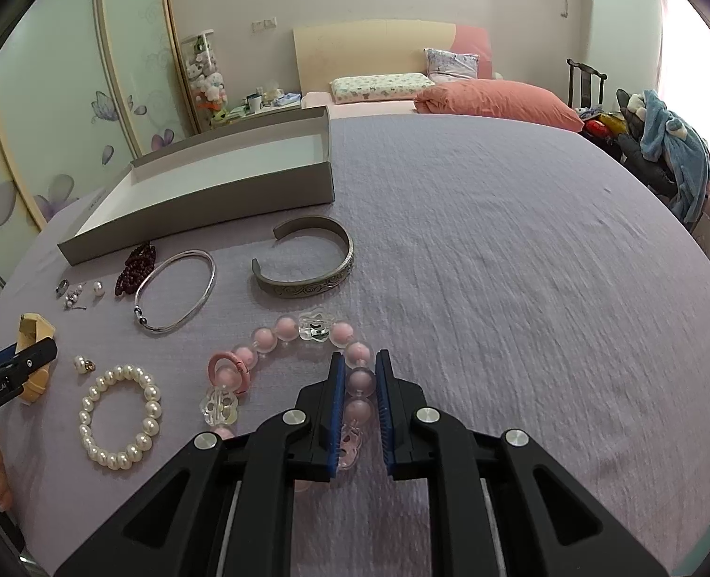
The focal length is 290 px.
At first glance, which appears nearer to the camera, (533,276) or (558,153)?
(533,276)

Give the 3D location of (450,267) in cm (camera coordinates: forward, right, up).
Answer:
(16.6, 5.6, 1.2)

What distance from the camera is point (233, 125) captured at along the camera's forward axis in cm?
33.1

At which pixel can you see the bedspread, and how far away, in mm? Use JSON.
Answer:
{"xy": [502, 264], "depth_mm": 164}

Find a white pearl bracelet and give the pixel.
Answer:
(121, 418)

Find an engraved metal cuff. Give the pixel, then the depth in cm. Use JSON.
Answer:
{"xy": [314, 284], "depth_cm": 15.6}

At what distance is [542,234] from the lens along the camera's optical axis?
181 millimetres

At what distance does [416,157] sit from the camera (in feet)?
0.882

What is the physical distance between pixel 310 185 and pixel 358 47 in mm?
2068

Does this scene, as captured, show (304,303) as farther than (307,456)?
Yes

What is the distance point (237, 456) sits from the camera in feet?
0.204

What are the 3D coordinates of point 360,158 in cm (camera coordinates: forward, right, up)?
(27.3, 0.5, 13.1)

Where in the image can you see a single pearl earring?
[83, 364]

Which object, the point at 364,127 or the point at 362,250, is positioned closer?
the point at 362,250

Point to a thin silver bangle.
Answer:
(182, 291)

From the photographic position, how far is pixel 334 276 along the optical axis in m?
0.160

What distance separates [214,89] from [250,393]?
2178mm

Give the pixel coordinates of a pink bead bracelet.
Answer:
(285, 353)

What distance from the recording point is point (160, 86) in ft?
3.997

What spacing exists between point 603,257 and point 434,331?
15.8cm

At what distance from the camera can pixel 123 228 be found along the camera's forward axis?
0.200 m

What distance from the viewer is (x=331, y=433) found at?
69 millimetres

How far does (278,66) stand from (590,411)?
2333mm
